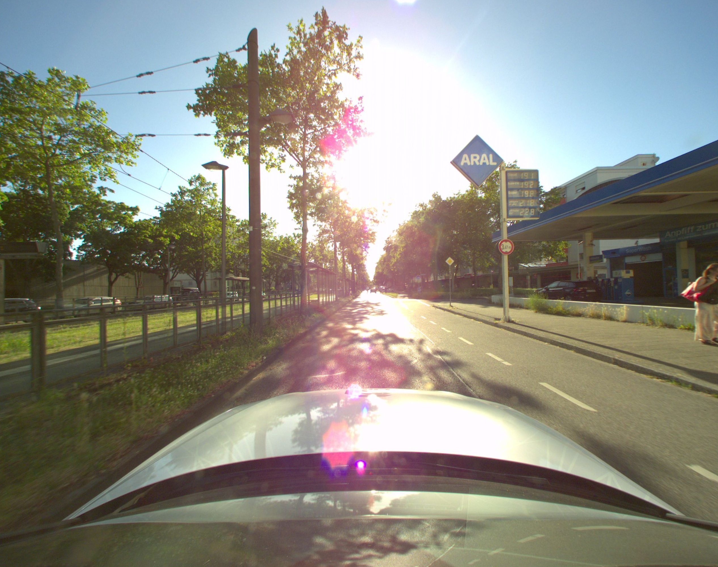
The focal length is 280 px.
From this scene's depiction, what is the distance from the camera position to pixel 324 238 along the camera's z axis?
3621 centimetres

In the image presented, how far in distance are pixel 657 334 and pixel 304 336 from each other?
369 inches

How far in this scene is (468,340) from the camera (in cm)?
774

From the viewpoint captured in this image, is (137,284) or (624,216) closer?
(624,216)

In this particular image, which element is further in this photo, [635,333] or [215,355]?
[635,333]

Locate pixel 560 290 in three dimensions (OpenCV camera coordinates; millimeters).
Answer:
(12125, 425, 16349)

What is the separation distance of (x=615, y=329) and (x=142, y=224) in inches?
1677

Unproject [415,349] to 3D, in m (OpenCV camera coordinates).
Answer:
(1.40, 1.60, 6.75)

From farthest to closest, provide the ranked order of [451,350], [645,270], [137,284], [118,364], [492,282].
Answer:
[492,282], [137,284], [645,270], [451,350], [118,364]

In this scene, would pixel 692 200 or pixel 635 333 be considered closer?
pixel 635 333

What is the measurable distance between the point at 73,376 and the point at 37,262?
4176cm

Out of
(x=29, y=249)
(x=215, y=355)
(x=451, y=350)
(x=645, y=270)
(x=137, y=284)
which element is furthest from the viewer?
(x=137, y=284)

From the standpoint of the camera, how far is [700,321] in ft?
19.3

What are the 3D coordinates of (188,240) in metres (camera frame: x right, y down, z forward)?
(-24.56, -6.16, 40.25)

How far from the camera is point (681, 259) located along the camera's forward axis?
17.8 meters

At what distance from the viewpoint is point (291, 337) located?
7.69 metres

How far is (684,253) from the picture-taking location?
17.7m

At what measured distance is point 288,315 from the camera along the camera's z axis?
1229cm

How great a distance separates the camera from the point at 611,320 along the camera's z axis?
372 inches

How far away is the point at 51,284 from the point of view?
3363cm

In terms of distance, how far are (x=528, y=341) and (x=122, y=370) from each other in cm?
878

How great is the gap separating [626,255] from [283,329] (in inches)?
1109

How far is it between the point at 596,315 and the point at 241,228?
38125 millimetres
